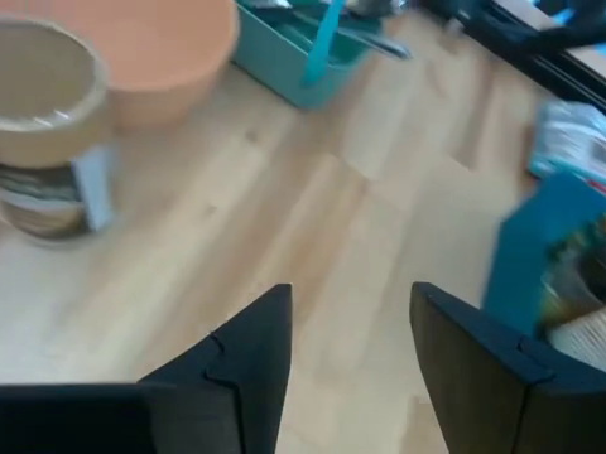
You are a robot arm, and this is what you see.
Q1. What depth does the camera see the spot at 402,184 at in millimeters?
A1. 353 millimeters

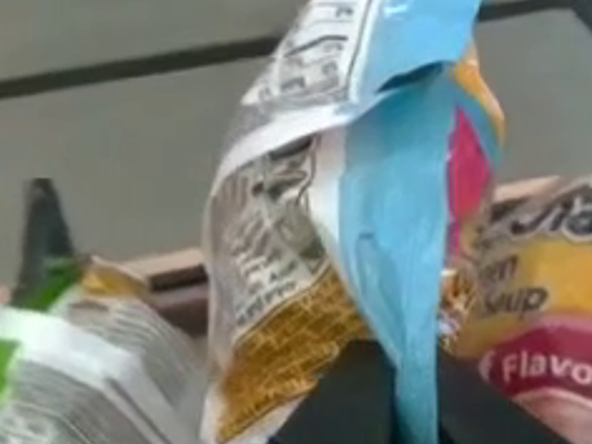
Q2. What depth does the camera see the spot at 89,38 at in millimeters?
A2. 2004 millimeters

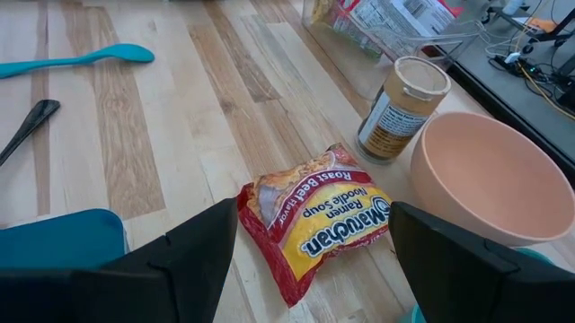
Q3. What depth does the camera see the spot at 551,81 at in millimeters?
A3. 2428 millimeters

